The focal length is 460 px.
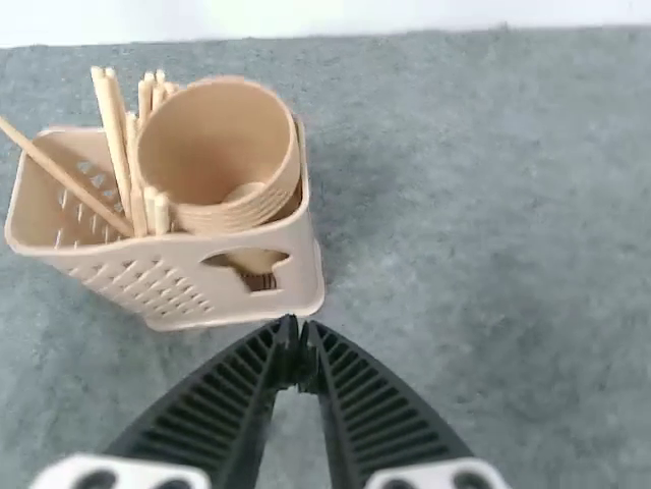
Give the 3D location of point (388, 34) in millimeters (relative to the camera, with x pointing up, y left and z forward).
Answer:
(207, -67, 466)

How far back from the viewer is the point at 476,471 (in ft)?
0.243

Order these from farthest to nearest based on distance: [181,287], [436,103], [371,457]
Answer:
[436,103] → [181,287] → [371,457]

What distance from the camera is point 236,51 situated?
48.5cm

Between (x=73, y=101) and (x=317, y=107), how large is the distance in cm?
26.5

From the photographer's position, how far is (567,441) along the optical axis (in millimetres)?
303

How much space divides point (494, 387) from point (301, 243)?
174mm

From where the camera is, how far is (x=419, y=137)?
1.350 ft

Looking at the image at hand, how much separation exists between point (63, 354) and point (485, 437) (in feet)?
1.043

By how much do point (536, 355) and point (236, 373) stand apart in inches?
11.23

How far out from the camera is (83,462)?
0.233 ft

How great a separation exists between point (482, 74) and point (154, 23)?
352 mm

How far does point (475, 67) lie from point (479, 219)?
0.159 m

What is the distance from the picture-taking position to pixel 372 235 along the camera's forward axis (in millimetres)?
377

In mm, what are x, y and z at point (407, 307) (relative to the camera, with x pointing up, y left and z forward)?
(-51, -65, 349)

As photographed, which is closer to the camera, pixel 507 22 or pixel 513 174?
pixel 513 174

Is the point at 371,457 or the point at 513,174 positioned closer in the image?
the point at 371,457

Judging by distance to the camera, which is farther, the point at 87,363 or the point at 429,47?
the point at 429,47

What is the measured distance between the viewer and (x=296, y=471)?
313 millimetres

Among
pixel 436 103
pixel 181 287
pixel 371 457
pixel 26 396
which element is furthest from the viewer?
pixel 436 103

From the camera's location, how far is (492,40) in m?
0.447

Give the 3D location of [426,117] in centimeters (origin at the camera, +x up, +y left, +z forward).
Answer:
(11.0, -9.6, 41.9)

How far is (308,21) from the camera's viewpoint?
49.3 centimetres
